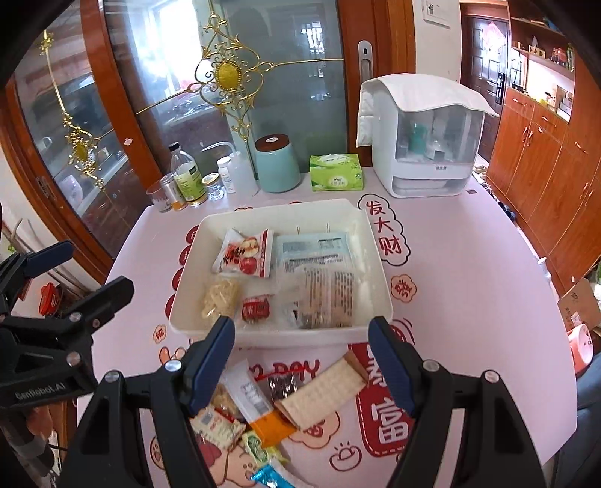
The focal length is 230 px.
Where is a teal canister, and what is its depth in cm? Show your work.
Pixel: (277, 164)
Endpoints: (256, 168), (296, 158)
Size in the image = √((296 - 256)² + (168 - 158)²) = 41 px
True size ≈ 9.9 cm
Depth = focal length × true size / size in the image = 230 × 9.9 / 41 = 55.5 cm
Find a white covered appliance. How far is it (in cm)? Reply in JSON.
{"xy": [425, 139], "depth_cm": 39.2}
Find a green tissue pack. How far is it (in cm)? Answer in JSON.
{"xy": [336, 175], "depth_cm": 51.7}
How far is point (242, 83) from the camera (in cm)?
43.6
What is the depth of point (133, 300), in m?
0.42
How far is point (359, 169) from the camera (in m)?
0.51
